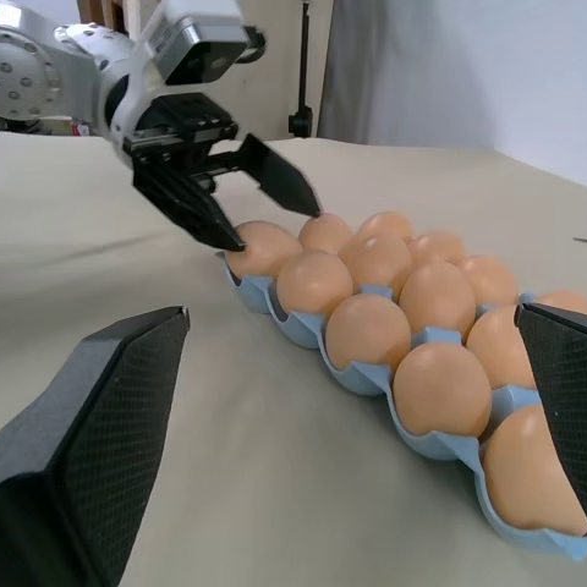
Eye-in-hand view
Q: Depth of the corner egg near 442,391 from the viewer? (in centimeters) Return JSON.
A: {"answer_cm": 18.7}
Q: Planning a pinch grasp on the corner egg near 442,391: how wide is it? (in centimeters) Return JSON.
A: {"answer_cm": 3.9}
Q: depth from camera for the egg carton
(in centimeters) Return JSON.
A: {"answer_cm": 21.2}
